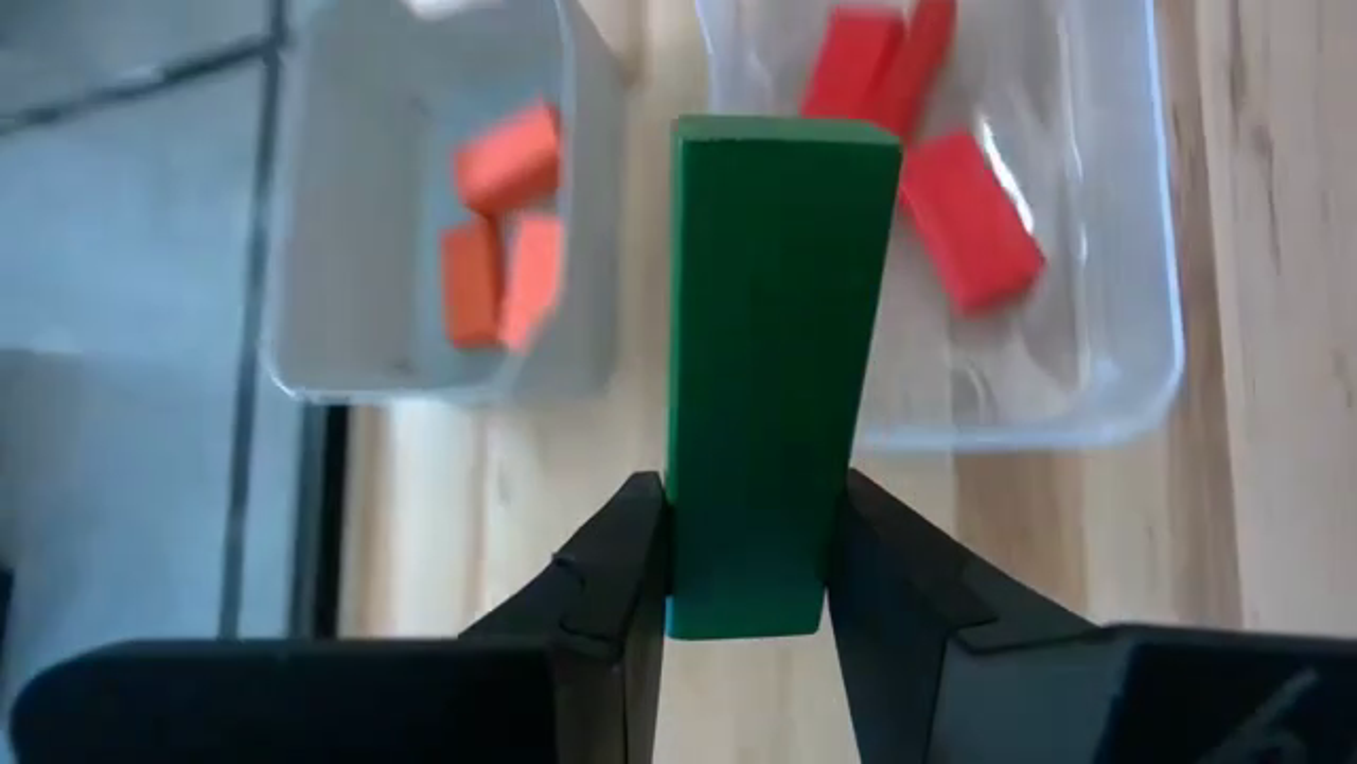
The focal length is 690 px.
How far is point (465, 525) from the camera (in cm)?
35.3
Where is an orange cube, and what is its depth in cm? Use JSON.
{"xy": [505, 166], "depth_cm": 32.8}
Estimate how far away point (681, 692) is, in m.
0.30
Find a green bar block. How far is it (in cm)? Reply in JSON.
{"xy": [785, 181], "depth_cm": 7.3}
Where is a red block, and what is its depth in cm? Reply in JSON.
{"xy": [982, 247], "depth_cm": 23.9}
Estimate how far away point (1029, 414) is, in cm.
25.9
